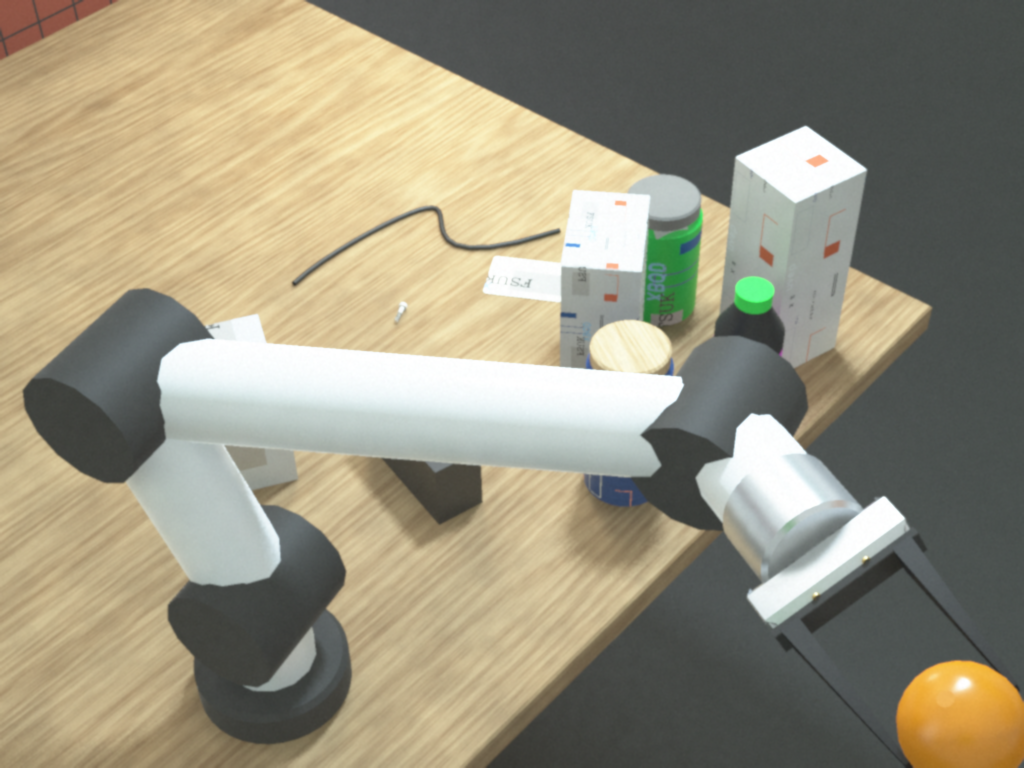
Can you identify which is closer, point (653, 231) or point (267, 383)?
point (267, 383)

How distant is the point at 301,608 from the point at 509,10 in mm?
2268

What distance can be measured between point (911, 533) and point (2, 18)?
1.267m

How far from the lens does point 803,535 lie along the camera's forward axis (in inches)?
33.97

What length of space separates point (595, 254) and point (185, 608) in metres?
0.433

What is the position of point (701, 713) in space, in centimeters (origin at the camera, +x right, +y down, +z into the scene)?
(23.6, 41.1, 190.8)

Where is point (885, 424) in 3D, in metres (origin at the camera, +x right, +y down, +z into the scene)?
(0.551, 0.060, 2.258)

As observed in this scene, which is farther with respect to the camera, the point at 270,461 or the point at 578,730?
the point at 578,730

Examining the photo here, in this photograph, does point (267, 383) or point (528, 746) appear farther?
point (528, 746)

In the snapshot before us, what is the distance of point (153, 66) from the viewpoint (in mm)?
1716

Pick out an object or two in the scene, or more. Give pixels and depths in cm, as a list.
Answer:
- box (601, 268): 121.3 cm

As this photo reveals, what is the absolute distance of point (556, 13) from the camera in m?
3.092

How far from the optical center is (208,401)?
931mm

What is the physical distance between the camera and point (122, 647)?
1.150m

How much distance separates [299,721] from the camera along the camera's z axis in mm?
1073

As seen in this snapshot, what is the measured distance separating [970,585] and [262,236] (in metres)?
1.097

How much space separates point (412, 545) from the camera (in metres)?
1.216

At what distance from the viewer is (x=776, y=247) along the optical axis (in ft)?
4.106
